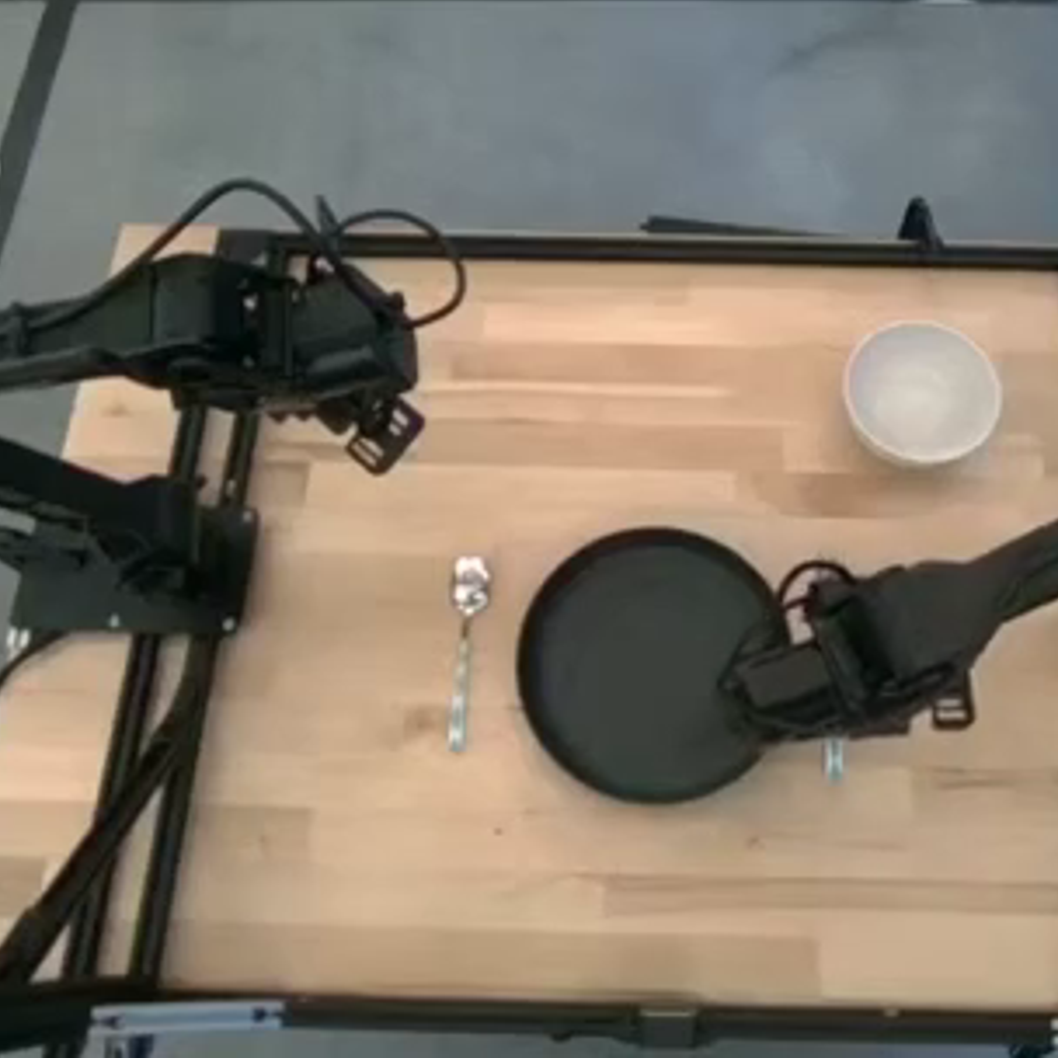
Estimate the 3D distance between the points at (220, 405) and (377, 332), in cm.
11.3
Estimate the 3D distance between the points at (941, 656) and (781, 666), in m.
0.113
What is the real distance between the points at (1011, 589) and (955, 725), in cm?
20.9
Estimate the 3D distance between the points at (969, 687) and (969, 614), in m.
0.198
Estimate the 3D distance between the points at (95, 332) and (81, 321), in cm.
1.5
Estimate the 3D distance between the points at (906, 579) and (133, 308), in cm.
48.6
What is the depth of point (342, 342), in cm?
68.9
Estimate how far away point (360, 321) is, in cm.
67.7
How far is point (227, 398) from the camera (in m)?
0.698
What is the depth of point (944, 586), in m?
0.677
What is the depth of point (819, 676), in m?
0.718
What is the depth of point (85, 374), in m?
0.665
